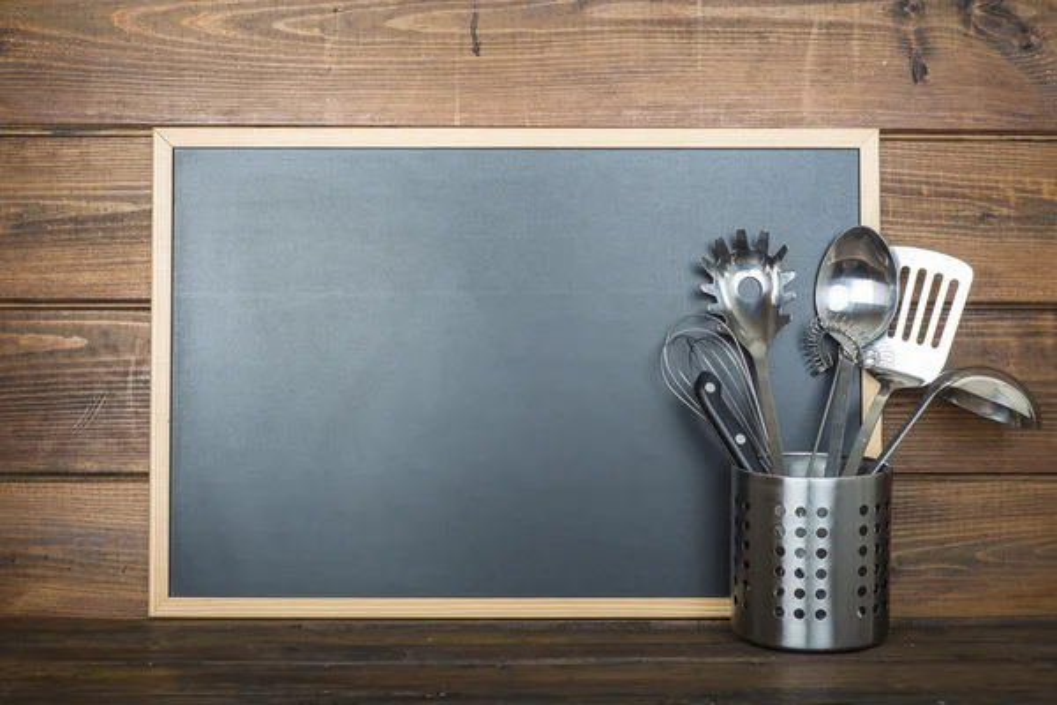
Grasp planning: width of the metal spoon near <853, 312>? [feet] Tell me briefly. The metal spoon near <853, 312>: about 0.2 ft.
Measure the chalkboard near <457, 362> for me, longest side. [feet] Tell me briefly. Roughly 2.0 ft.
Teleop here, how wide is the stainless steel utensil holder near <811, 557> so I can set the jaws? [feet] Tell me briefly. I'd put it at 0.4 ft.
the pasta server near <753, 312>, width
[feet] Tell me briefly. The pasta server near <753, 312>: about 0.2 ft.
